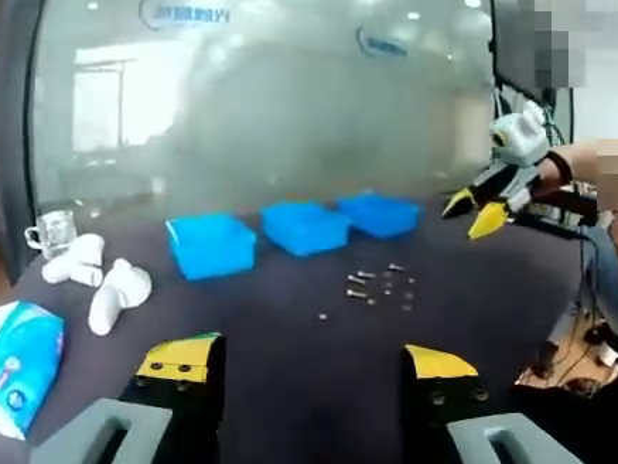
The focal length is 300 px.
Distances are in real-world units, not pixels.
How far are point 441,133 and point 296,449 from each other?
47.56 inches

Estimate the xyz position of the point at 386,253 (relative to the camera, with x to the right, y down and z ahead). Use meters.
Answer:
(0.145, 0.042, 0.548)

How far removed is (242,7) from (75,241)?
0.675 meters

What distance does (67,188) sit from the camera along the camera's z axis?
1.780 ft

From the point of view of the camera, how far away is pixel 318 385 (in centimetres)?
24.1

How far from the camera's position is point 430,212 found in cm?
87.1

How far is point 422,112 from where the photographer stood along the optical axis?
1008 mm

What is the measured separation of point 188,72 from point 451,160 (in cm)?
107.8

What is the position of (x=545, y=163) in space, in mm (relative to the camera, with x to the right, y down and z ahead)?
(324, -90, 309)

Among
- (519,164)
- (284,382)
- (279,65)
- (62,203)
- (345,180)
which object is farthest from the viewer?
(345,180)

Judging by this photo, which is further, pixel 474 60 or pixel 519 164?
pixel 474 60

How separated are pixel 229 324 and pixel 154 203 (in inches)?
19.00

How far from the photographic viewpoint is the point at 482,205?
1.264 feet

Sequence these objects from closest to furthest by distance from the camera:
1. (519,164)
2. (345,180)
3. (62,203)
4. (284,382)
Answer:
(284,382)
(519,164)
(62,203)
(345,180)

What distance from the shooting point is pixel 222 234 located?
21.68 inches

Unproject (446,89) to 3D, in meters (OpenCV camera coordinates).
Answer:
(0.565, -0.582, 1.044)

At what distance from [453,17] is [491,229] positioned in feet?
3.951

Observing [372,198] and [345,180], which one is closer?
[372,198]

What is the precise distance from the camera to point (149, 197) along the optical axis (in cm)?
65.9

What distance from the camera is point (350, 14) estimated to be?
75.2 centimetres

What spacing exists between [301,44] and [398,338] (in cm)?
77.0

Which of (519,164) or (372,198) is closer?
(519,164)

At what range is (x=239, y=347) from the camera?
0.944 ft
